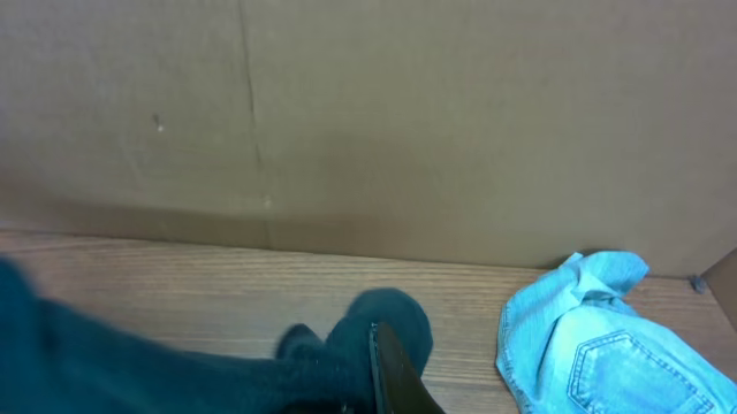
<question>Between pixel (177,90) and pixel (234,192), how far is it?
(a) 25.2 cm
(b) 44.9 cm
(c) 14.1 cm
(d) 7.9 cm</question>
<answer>(c) 14.1 cm</answer>
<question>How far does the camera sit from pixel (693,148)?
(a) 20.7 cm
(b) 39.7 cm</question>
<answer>(b) 39.7 cm</answer>
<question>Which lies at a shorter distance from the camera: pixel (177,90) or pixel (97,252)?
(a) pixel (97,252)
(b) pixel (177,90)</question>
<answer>(b) pixel (177,90)</answer>
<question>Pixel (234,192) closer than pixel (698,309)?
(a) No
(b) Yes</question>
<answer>(b) Yes</answer>
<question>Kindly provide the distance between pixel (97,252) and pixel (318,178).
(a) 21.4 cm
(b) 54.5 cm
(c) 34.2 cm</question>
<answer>(c) 34.2 cm</answer>
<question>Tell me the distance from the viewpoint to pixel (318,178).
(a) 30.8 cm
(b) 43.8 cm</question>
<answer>(b) 43.8 cm</answer>
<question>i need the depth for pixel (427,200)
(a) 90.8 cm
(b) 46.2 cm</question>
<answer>(b) 46.2 cm</answer>
